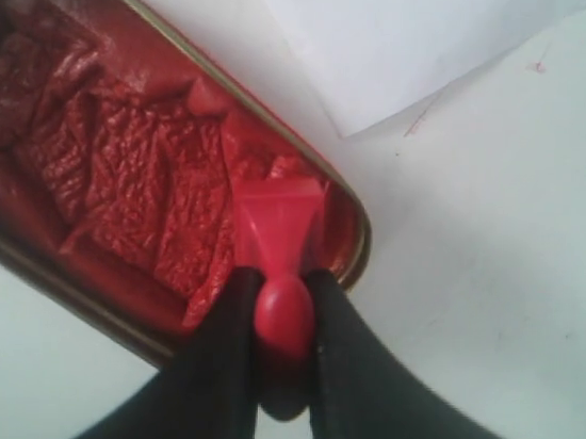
How far is the white paper at x=410, y=25 from where the picture was taken in centimetres? Reply in plain English.
It's 16.1 cm away.
How far into the scene is the point at x=164, y=30, counting from the camera in centimetres? Reply in plain English.
Maybe 15.1 cm.
Please report the distance between the lens and the red stamp at x=281, y=222. Report lengths in centimetres. Reply in plain English.
Estimated at 10.8 cm.
From the camera's point of view, is the point at x=234, y=295 or the point at x=183, y=360 farther away? Reply in plain English.
It would be the point at x=234, y=295.
